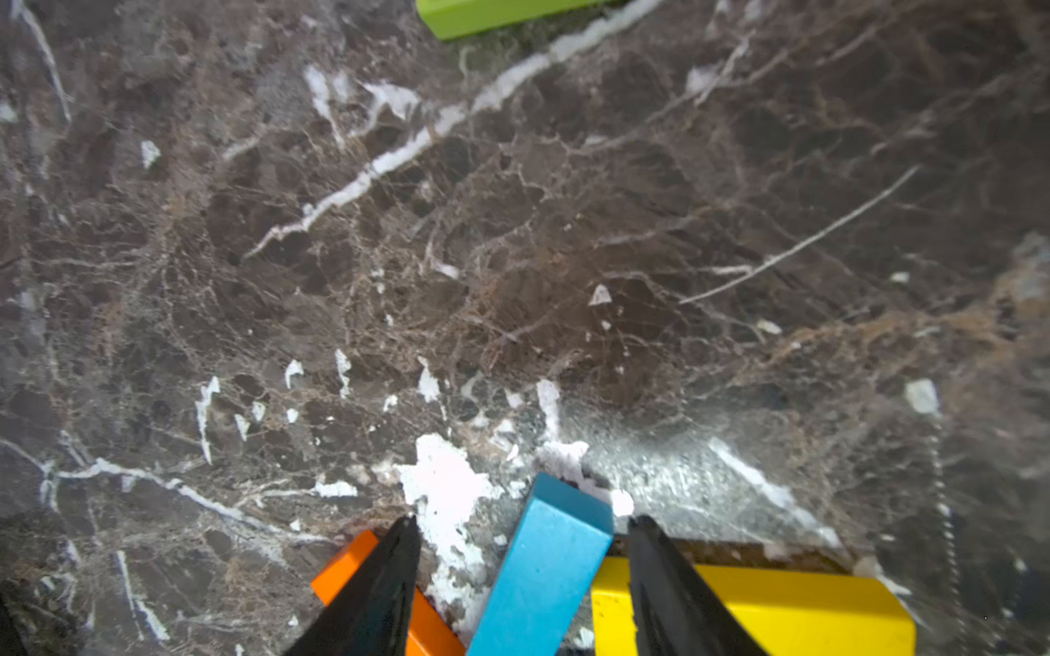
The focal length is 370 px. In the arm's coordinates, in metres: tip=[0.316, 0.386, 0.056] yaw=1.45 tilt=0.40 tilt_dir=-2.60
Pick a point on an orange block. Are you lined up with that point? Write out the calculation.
Orange block: pixel (432, 630)
Going straight down, the gripper lands at: (550, 465)
Offset right in the picture ~ -0.048 m
Offset up in the picture ~ -0.074 m
Picture right, in the arm's axes = (cos(yaw), sin(yaw)) = (cos(1.45), sin(1.45)) = (0.121, 0.993)
Picture up, in the arm's axes = (-sin(yaw), cos(yaw)) = (-0.993, 0.121)
Move = offset right * picture right + offset up * picture up = -0.048 * (0.121, 0.993) + (-0.074) * (-0.993, 0.121) = (0.068, -0.057) m
Target = tip + move = (0.316, 0.386) + (0.068, -0.057) = (0.384, 0.329) m
Distance to move = sqrt(0.068**2 + (-0.057)**2) = 0.089 m
Lined up (within 0.02 m)? 0.089 >= 0.02, so no
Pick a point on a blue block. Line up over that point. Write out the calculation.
Blue block: pixel (563, 538)
Going straight down, the gripper lands at: (550, 465)
Offset right in the picture ~ 0.007 m
Offset up in the picture ~ -0.017 m
Picture right, in the arm's axes = (cos(yaw), sin(yaw)) = (cos(1.45), sin(1.45)) = (0.121, 0.993)
Picture up, in the arm's axes = (-sin(yaw), cos(yaw)) = (-0.993, 0.121)
Move = offset right * picture right + offset up * picture up = 0.007 * (0.121, 0.993) + (-0.017) * (-0.993, 0.121) = (0.018, 0.005) m
Target = tip + move = (0.316, 0.386) + (0.018, 0.005) = (0.334, 0.391) m
Distance to move = sqrt(0.018**2 + 0.005**2) = 0.019 m
Lined up before moving (within 0.02 m)? 0.019 < 0.02, so yes
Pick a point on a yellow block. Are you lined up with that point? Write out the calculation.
Yellow block: pixel (804, 613)
Going straight down, the gripper lands at: (550, 465)
Offset right in the picture ~ 0.078 m
Offset up in the picture ~ -0.030 m
Picture right, in the arm's axes = (cos(yaw), sin(yaw)) = (cos(1.45), sin(1.45)) = (0.121, 0.993)
Picture up, in the arm's axes = (-sin(yaw), cos(yaw)) = (-0.993, 0.121)
Move = offset right * picture right + offset up * picture up = 0.078 * (0.121, 0.993) + (-0.030) * (-0.993, 0.121) = (0.039, 0.074) m
Target = tip + move = (0.316, 0.386) + (0.039, 0.074) = (0.355, 0.460) m
Distance to move = sqrt(0.039**2 + 0.074**2) = 0.084 m
Lined up (within 0.02 m)? 0.084 >= 0.02, so no
